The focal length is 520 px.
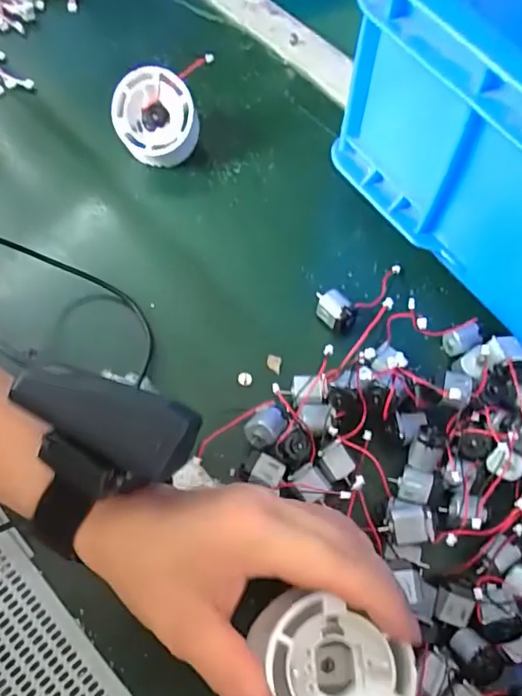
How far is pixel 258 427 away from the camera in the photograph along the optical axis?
279mm

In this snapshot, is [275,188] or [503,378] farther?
[275,188]

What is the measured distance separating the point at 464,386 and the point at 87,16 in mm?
463

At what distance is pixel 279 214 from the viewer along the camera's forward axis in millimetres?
386

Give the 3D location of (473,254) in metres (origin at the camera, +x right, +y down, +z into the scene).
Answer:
(0.128, -0.053, 0.324)

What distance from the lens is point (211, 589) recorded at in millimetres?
180

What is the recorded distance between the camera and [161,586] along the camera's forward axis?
0.186 meters

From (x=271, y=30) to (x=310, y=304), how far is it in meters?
0.266

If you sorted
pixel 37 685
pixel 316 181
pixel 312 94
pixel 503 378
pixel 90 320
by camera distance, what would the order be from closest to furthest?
1. pixel 37 685
2. pixel 503 378
3. pixel 90 320
4. pixel 316 181
5. pixel 312 94

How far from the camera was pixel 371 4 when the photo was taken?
309 mm

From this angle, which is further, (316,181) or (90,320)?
(316,181)

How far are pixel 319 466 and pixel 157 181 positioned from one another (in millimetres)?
248

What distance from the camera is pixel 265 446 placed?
28.0 centimetres

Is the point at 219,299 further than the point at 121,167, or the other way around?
the point at 121,167

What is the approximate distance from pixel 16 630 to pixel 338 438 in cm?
19.3

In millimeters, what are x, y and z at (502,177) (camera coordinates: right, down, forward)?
(125, -84, 283)

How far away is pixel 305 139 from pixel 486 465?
271 millimetres

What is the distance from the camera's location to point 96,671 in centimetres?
23.6

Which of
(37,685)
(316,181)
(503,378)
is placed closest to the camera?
(37,685)

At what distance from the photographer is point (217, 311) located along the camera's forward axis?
350 millimetres

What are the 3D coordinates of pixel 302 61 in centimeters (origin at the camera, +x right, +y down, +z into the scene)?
(3.5, -22.4, 46.4)

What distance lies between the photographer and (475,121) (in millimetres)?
277

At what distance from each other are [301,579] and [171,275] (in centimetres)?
24.3
